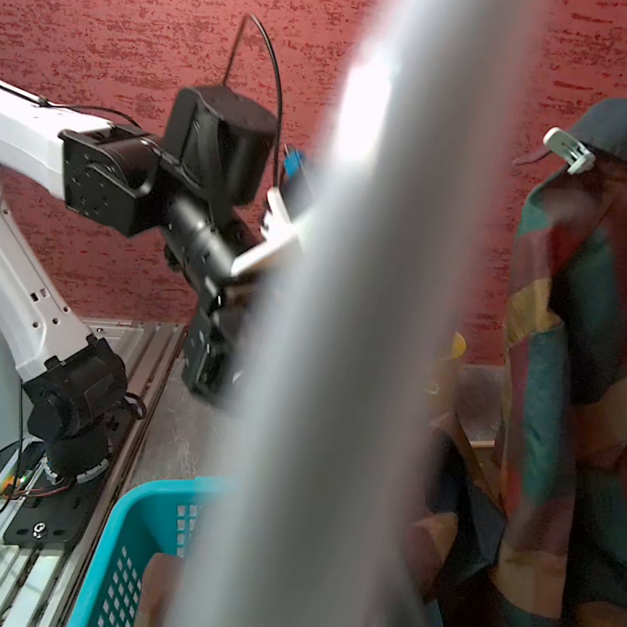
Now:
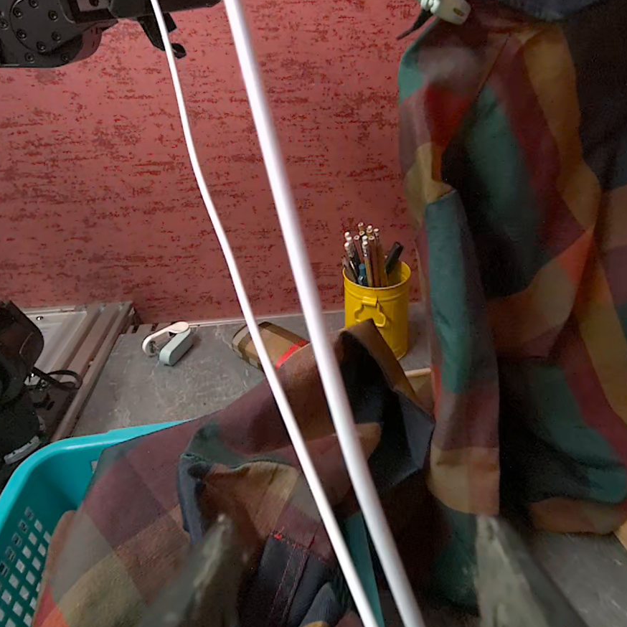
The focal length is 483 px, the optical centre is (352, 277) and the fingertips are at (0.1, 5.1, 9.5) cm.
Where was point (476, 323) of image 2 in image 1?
[564, 442]
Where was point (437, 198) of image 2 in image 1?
[549, 329]
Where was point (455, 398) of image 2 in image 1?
[534, 506]
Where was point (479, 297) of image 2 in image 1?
[569, 417]
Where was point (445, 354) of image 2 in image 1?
[531, 464]
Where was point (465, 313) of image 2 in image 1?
[557, 433]
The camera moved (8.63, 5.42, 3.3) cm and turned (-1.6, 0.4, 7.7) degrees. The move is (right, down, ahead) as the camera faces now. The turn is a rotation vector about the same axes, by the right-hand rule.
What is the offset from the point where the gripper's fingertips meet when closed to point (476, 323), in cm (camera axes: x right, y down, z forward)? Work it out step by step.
Same point in image 1: (564, 442)
Lens distortion: small
With the camera's turn undone = (564, 442) rotated by (1.6, -0.4, -7.7) degrees = (577, 397)
Disparity in x = 577 - 476 = 101 px
Pixels from centre = 577 - 352 = 225 px
Depth = (focal length × move right - pixels from centre × move ahead) / disparity = (483 × 8.63 - 225 × 3.3) / 101 = (4168.29 - 742.5) / 101 = 3425.79 / 101 = 33.9 cm
Right of the camera ≈ 8.8 cm
Down from the camera ≈ 3.0 cm
Offset = (right, down, depth) - fingertips = (8.8, 3.0, 33.9) - (0.1, 5.1, 9.5) = (8.7, -2.1, 24.4) cm
Between the fingers? no
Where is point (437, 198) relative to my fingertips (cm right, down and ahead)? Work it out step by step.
Same point in image 1: (549, 329)
Lens distortion: small
With the camera's turn undone = (549, 329) rotated by (1.6, -0.4, -7.7) degrees = (549, 289)
Disparity in x = 549 - 437 = 112 px
Pixels from centre = 549 - 352 = 197 px
Depth = (focal length × move right - pixels from centre × move ahead) / disparity = (483 × 8.63 - 197 × 3.3) / 112 = (4168.29 - 650.1) / 112 = 3518.19 / 112 = 31.4 cm
Right of the camera ≈ 5.6 cm
Down from the camera ≈ -4.8 cm
Offset = (right, down, depth) - fingertips = (5.6, -4.8, 31.4) - (0.1, 5.1, 9.5) = (5.5, -9.9, 21.9) cm
Between the fingers? no
